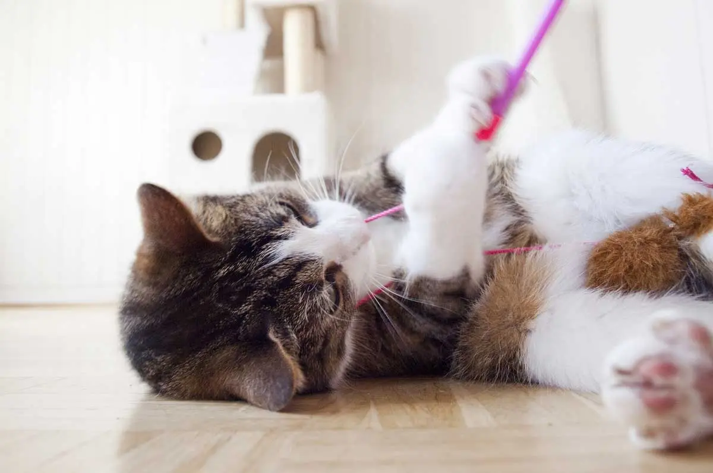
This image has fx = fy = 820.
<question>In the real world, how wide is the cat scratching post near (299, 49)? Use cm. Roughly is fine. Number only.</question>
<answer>8</answer>
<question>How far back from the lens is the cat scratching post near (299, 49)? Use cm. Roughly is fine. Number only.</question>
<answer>209</answer>
